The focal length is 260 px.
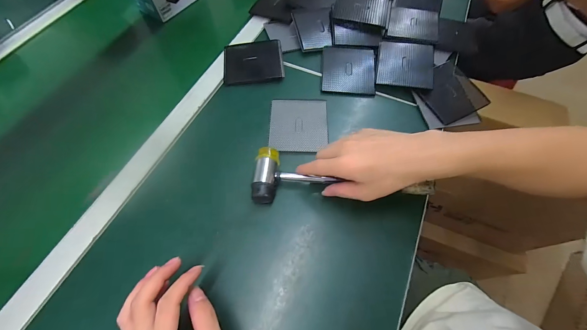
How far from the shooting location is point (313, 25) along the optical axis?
0.53 metres

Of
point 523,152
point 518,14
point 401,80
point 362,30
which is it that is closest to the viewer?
point 523,152

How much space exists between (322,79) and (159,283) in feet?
1.32

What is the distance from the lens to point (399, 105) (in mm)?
459

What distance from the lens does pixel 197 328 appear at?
0.25 m

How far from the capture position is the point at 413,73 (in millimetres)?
462

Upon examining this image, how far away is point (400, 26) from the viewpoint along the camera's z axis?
51.4cm

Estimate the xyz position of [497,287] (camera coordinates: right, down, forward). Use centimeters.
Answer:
(80.6, 48.3, 101.8)

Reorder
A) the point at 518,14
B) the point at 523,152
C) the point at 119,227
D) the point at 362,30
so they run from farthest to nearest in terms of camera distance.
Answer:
1. the point at 518,14
2. the point at 362,30
3. the point at 119,227
4. the point at 523,152

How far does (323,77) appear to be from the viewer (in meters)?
0.48

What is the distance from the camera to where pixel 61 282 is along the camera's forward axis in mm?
335

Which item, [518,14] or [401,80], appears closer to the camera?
[401,80]

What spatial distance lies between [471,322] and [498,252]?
23.63 inches

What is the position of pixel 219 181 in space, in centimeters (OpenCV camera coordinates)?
(-11.5, 2.6, 40.1)

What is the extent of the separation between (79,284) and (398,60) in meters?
0.62

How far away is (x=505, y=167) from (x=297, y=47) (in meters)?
0.40

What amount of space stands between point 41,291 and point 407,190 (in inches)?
19.22

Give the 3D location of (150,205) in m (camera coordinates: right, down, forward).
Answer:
(-0.209, 0.059, 0.378)

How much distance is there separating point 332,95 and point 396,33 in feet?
0.62

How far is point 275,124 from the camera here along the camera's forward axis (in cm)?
44.0

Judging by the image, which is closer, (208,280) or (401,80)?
(208,280)

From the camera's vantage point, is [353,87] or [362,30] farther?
[362,30]

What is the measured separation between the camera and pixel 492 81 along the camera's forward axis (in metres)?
0.95
